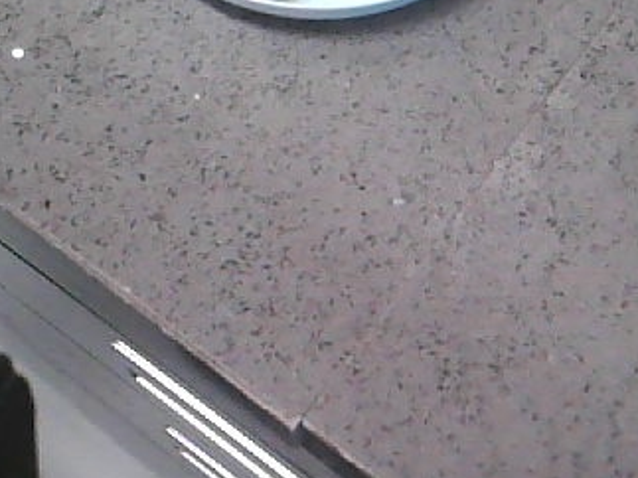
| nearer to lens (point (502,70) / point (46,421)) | point (502,70) |
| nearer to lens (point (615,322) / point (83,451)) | point (615,322) |
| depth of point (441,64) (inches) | 15 |
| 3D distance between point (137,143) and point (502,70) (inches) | 6 |
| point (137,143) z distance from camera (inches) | 14 |
